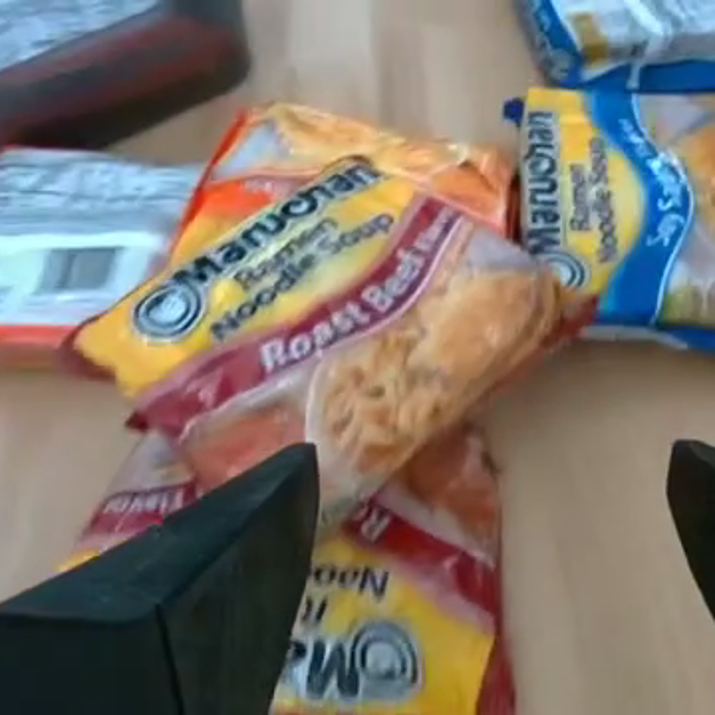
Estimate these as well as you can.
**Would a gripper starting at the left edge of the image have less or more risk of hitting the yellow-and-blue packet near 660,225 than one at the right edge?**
less

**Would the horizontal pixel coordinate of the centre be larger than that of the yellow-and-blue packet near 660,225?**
no

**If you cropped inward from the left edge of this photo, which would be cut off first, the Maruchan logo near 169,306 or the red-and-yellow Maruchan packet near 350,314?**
the Maruchan logo

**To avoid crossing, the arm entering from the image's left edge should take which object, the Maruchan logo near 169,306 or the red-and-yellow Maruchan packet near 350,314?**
the Maruchan logo

